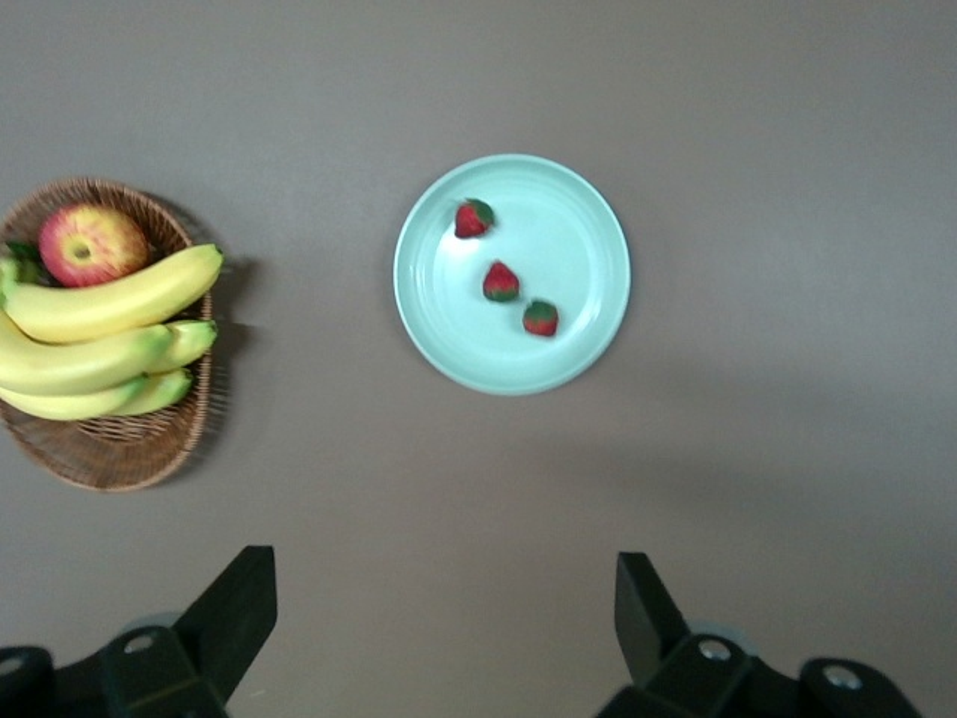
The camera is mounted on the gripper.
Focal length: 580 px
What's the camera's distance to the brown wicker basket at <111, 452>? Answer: Approximately 0.541 metres
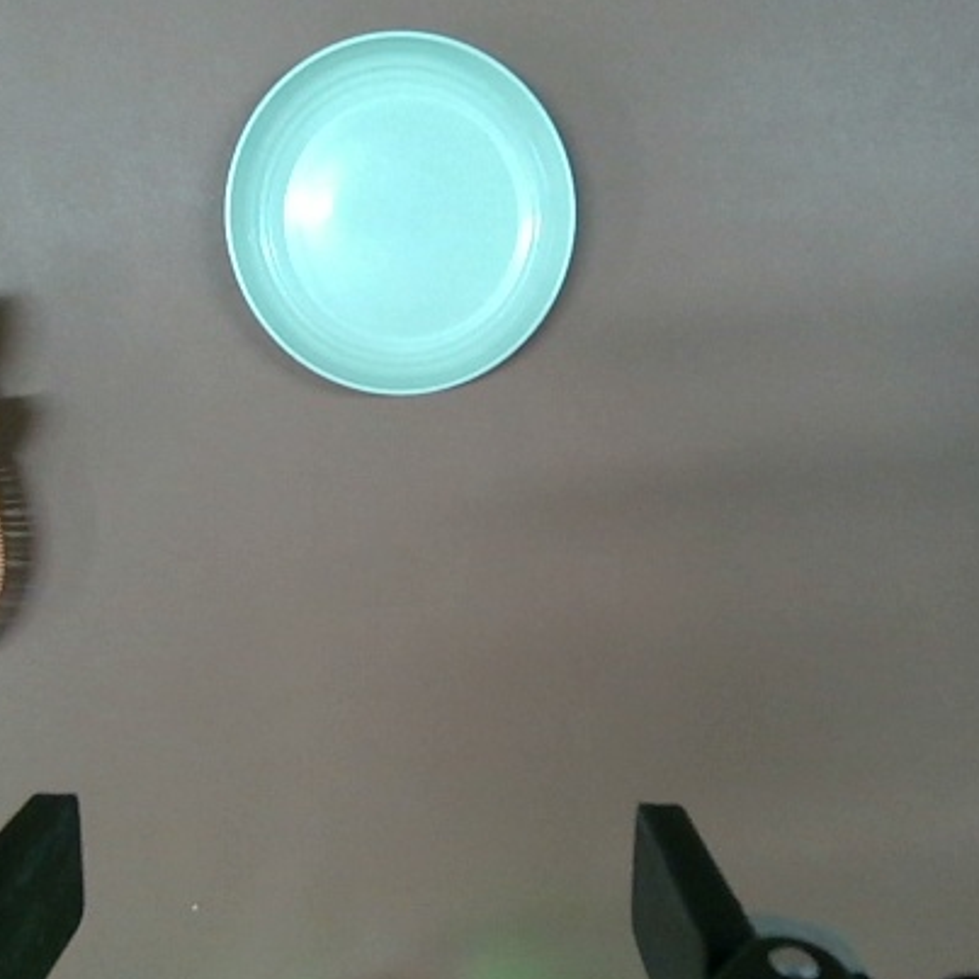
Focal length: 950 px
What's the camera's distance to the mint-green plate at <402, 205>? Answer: Approximately 0.552 metres
